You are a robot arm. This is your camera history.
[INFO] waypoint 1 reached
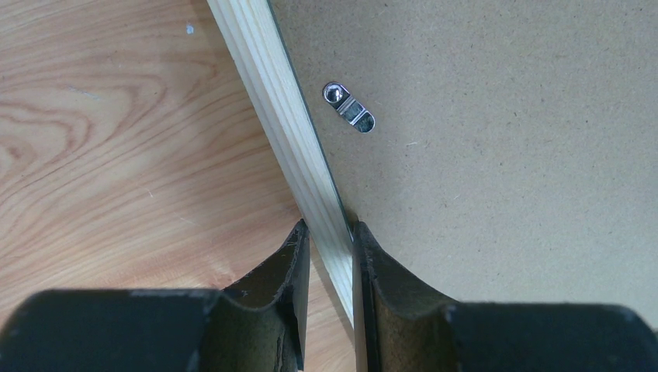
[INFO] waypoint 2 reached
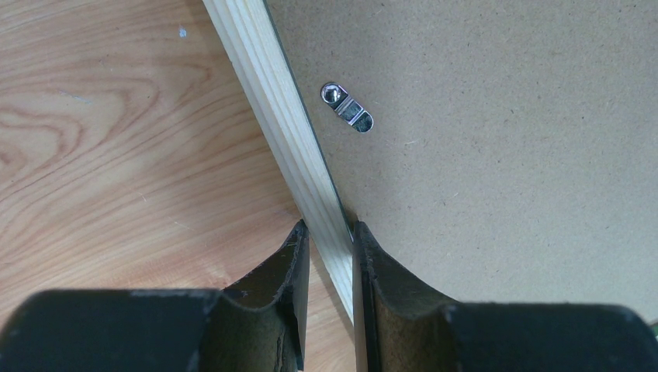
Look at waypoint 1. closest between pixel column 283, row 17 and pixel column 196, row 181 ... pixel column 283, row 17
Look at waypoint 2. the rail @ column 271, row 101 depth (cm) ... 12
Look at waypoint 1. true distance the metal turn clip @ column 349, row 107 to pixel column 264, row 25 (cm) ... 4
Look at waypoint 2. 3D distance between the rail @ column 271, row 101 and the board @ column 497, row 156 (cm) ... 10
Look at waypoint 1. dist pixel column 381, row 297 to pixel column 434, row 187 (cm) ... 9
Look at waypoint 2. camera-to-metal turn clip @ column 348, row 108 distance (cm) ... 13
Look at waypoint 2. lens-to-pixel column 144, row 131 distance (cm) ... 12
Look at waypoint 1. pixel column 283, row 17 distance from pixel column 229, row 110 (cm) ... 4
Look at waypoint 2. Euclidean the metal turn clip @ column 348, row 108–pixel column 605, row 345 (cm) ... 11
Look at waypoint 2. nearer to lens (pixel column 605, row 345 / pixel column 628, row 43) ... pixel column 605, row 345
